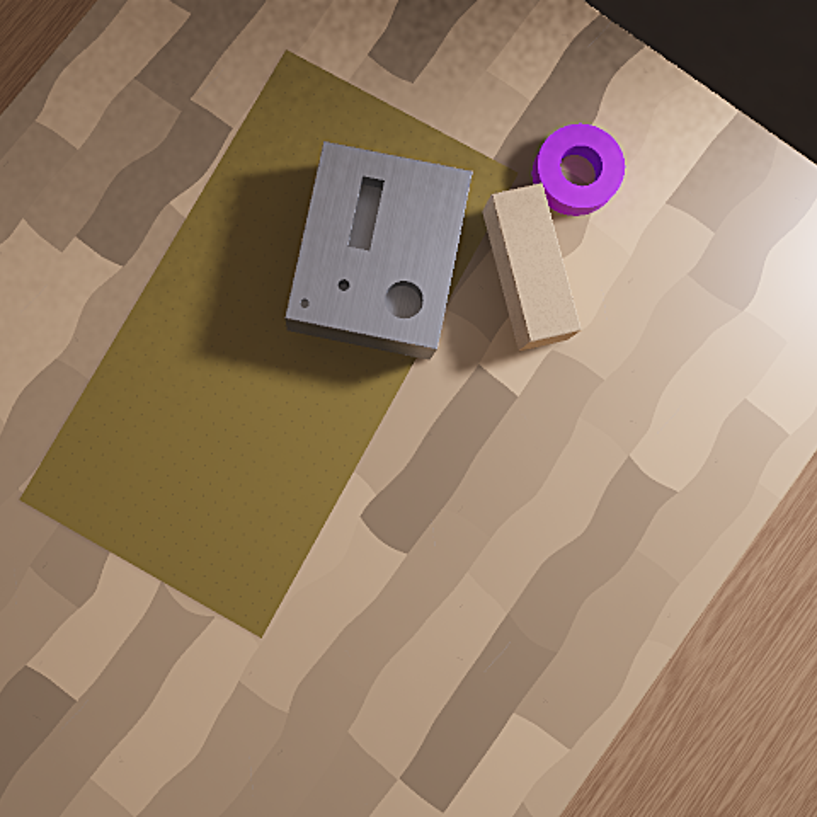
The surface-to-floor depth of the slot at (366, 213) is 0.017 m.
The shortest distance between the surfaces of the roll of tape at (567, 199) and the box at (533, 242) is 0.008 m.
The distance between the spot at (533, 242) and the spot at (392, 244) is 0.103 m.
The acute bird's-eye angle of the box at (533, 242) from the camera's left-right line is 76°.
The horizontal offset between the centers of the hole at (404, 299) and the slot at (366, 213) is 0.069 m.
